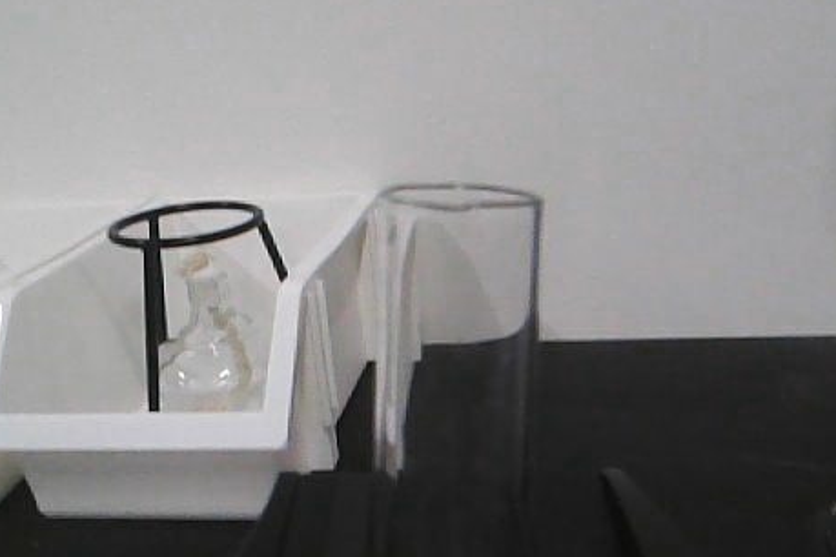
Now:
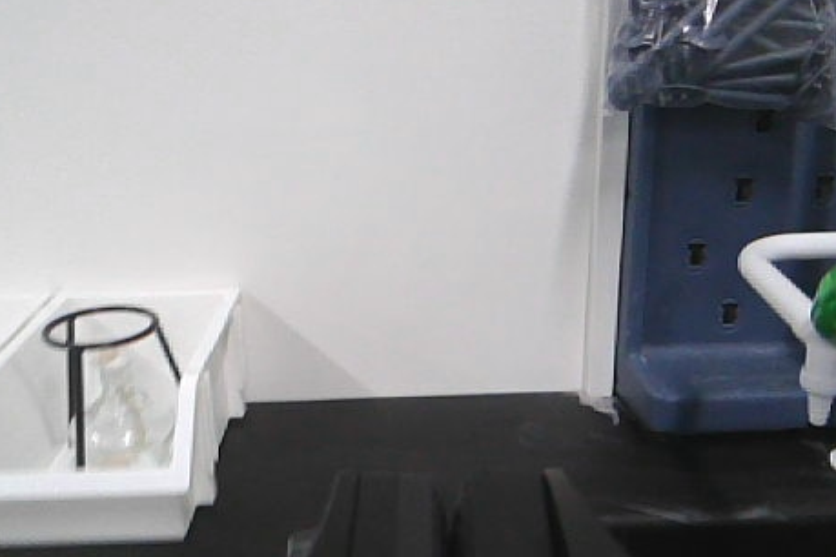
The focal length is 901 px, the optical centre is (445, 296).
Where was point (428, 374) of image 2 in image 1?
[637, 310]
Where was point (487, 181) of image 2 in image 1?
[730, 19]
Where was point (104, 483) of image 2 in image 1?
[169, 429]
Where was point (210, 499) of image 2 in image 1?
[329, 463]
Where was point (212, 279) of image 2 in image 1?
[345, 177]
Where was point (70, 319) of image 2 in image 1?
[152, 217]
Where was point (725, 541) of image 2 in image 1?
out of view
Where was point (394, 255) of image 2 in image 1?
[590, 138]
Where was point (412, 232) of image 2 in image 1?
[617, 102]
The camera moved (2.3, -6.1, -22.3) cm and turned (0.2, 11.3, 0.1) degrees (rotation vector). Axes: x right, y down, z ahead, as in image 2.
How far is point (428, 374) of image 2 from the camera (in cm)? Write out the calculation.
Match in image 1: (637, 310)
Lens distortion: small
Without the rotation = (637, 310) rotated by (-0.2, -11.3, -0.1) degrees = (457, 313)
Disparity in y = 313 − 374 = -61 px
Pixels from centre = 313 − 296 = 17 px
Depth = (focal length × move down − pixels from centre × move ahead) / disparity = (901 × (-6.1) − 17 × (-22.3)) / (-61) = (-5496.1 − (-379.1)) / (-61) = -5117 / (-61) = 83.9 cm
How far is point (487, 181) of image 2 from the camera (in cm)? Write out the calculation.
Match in image 1: (730, 19)
Lens distortion: small
Without the rotation = (730, 19) rotated by (-0.2, -11.3, -0.1) degrees = (543, 33)
Disparity in y = 33 − 181 = -148 px
Pixels from centre = 33 − 296 = -263 px
Depth = (focal length × move down − pixels from centre × move ahead) / disparity = (901 × (-6.1) − (-263) × (-22.3)) / (-148) = (-5496.1 − 5864.9) / (-148) = -11361 / (-148) = 76.8 cm
